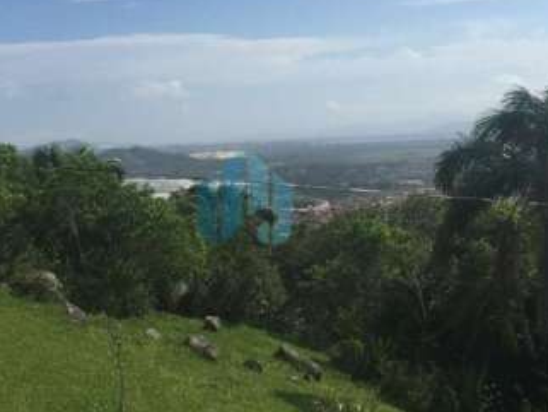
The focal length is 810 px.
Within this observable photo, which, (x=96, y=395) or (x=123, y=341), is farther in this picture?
(x=123, y=341)

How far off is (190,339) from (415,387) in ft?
16.3

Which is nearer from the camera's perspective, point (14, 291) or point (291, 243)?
point (14, 291)

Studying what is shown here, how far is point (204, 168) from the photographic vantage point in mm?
34022

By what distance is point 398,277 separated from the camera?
21.3m

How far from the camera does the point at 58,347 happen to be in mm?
13077

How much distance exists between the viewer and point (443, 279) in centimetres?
2027

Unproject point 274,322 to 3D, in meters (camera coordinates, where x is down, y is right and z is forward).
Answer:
(3.53, -0.01, 24.61)

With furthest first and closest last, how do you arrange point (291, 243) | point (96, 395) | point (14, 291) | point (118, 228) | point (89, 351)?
point (291, 243) → point (118, 228) → point (14, 291) → point (89, 351) → point (96, 395)

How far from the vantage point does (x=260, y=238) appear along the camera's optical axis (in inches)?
1054

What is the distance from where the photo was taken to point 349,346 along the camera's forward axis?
2003 cm

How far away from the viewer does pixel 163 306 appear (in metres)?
23.0

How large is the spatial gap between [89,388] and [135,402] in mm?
782

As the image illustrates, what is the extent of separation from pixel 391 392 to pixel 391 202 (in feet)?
45.7

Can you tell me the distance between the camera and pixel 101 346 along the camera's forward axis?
13981 mm

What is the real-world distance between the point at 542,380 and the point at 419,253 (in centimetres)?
511

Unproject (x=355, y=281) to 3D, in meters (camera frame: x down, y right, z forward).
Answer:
(2.24, 2.43, 24.21)

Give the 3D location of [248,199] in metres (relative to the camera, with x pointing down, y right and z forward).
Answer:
(-0.21, -0.83, 25.86)

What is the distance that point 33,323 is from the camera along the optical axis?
48.2 feet

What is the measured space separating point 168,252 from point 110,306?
2.41 metres

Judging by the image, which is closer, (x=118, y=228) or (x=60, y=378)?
(x=60, y=378)

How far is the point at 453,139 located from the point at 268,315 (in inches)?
400

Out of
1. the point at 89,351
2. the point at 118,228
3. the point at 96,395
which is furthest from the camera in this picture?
the point at 118,228
